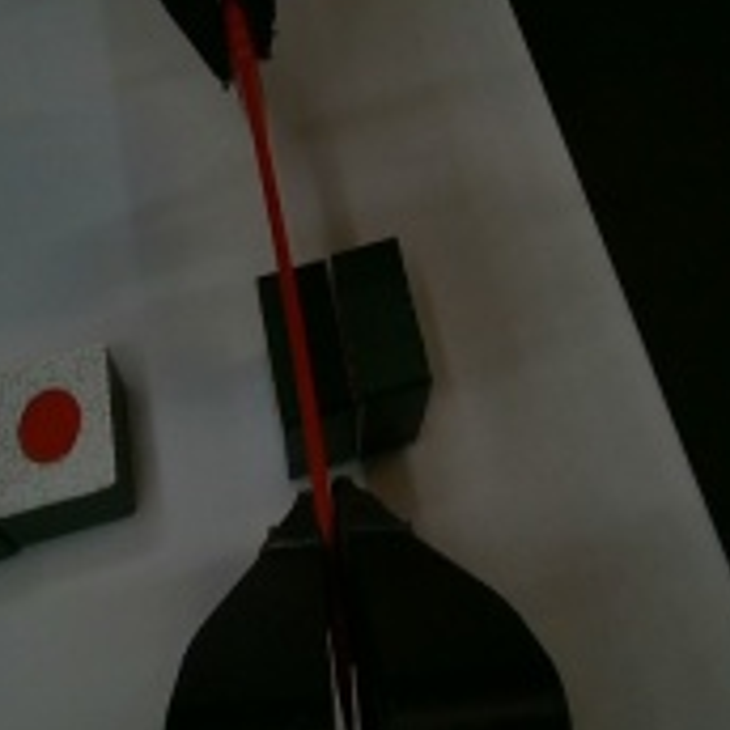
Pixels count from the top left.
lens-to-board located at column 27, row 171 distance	243 millimeters
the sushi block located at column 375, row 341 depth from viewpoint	184 millimeters
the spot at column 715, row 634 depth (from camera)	200 millimeters
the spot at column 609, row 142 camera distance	259 millimeters
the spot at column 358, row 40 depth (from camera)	266 millimeters
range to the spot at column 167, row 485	208 millimeters
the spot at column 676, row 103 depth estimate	266 millimeters
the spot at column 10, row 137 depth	247 millimeters
